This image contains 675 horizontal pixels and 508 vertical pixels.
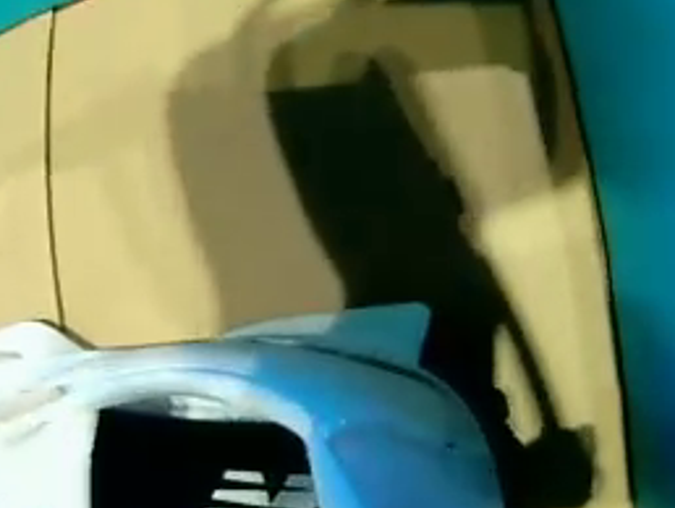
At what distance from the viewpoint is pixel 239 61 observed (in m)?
0.205

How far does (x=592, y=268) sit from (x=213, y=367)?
136 mm

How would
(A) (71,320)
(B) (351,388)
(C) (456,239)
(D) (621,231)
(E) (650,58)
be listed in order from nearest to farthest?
(B) (351,388) → (E) (650,58) → (D) (621,231) → (C) (456,239) → (A) (71,320)

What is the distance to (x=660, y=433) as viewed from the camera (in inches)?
5.66

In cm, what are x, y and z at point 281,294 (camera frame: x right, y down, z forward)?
(-2.0, 1.4, 19.4)

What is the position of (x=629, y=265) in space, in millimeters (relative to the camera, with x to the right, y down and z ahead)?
(92, 2, 158)

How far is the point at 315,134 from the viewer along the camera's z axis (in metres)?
0.197

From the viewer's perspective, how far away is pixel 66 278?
0.210 metres

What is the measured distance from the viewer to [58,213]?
0.213 meters

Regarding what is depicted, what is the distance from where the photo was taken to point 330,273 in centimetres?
19.2

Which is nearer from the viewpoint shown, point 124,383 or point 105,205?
point 124,383

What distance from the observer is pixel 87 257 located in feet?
0.684

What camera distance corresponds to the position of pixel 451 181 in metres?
0.188

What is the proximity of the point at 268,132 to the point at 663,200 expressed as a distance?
0.445 ft

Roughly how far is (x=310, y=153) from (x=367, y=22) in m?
0.056

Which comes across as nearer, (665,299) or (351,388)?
(351,388)

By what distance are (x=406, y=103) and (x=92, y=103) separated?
0.432ft

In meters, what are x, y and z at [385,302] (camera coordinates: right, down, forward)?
(0.016, 0.017, 0.188)

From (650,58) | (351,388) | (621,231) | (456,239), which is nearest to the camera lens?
(351,388)

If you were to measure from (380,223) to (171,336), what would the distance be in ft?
0.287

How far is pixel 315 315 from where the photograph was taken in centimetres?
19.1

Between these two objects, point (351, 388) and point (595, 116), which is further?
point (595, 116)

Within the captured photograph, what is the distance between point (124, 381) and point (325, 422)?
0.046 meters
